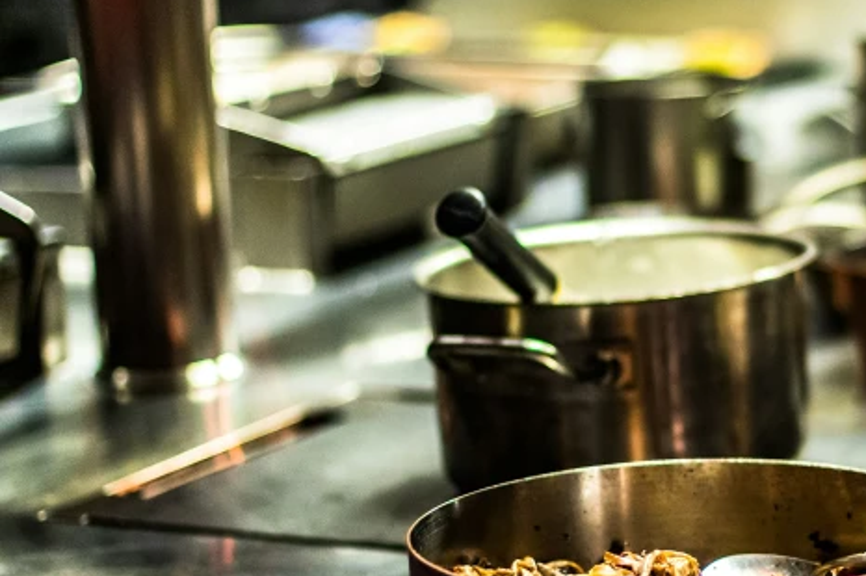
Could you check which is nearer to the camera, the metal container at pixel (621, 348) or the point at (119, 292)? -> The metal container at pixel (621, 348)
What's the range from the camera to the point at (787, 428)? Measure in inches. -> 59.1 in
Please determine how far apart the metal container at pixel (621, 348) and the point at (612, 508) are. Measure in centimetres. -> 16.2 cm
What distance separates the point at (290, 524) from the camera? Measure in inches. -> 57.5 in
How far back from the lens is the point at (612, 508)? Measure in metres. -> 1.276 m
